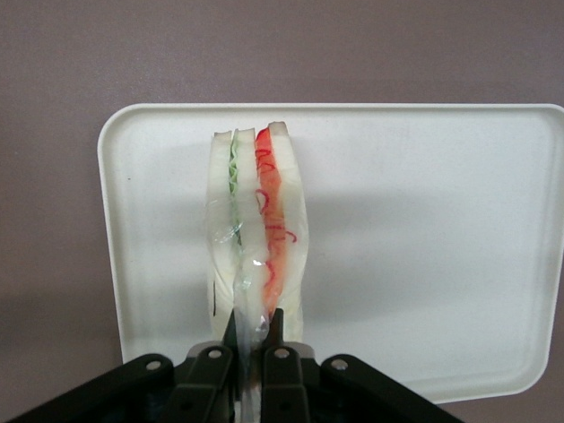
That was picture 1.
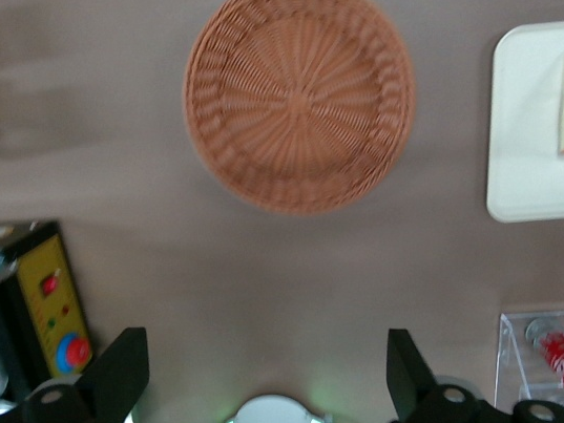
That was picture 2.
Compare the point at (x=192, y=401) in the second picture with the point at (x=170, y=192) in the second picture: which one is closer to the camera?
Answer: The point at (x=170, y=192) in the second picture is in front.
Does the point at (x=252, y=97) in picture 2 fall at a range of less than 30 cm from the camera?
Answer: no
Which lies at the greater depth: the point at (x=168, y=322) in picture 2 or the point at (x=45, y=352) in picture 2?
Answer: The more distant is the point at (x=168, y=322) in picture 2.
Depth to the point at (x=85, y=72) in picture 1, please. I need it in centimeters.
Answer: It's about 24.2 cm away.
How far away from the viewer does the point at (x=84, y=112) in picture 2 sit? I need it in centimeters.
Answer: I'd estimate 60.0 cm.
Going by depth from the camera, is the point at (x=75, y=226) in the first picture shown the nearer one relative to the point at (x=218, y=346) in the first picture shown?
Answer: no
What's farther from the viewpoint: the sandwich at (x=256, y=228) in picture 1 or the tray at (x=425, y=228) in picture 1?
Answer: My answer is the tray.
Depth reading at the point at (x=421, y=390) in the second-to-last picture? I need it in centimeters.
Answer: Somewhere near 32.2 cm.
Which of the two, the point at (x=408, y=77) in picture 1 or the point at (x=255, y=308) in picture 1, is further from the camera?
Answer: The point at (x=408, y=77) in picture 1 is deeper.
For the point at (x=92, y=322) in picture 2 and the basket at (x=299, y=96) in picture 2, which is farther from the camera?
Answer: I think the point at (x=92, y=322) in picture 2.
